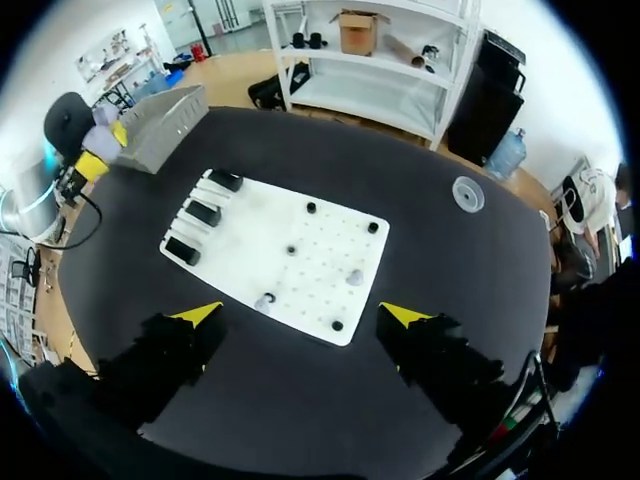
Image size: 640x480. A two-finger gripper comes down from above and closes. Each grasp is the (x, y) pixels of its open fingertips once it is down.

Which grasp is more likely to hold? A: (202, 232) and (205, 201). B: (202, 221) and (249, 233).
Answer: A

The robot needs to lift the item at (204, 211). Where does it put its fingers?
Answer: [[199, 230], [214, 203]]

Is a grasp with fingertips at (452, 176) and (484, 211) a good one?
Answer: Yes

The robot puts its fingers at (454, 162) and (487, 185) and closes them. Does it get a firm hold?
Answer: No

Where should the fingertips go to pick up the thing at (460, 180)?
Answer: [[455, 174], [487, 209]]

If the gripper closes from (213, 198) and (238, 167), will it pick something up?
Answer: Yes

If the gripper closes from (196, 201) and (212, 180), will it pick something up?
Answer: No

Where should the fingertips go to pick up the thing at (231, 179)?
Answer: [[220, 194], [235, 172]]

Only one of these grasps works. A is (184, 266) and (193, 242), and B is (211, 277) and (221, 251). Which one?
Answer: A

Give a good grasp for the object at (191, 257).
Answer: [[181, 268], [195, 240]]

